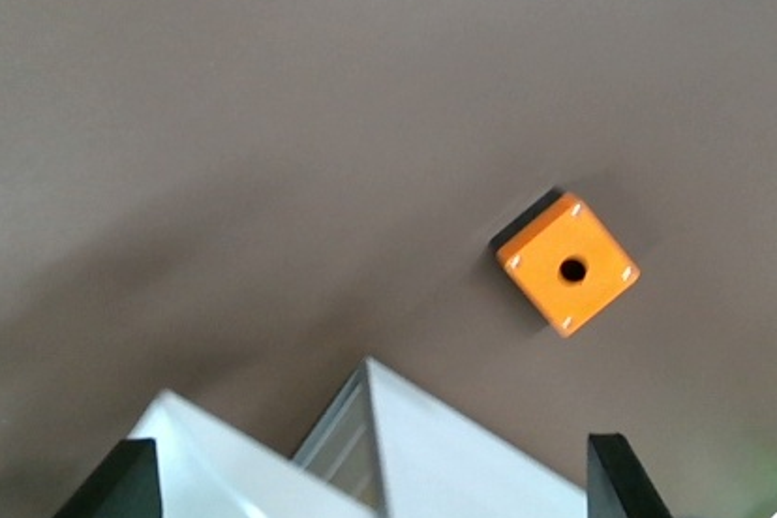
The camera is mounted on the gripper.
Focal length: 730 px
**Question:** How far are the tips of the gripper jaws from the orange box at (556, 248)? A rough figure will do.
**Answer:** Around 385 millimeters

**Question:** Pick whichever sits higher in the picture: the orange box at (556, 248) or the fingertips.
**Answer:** The orange box at (556, 248)

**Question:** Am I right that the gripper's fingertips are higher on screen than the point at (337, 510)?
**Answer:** Yes

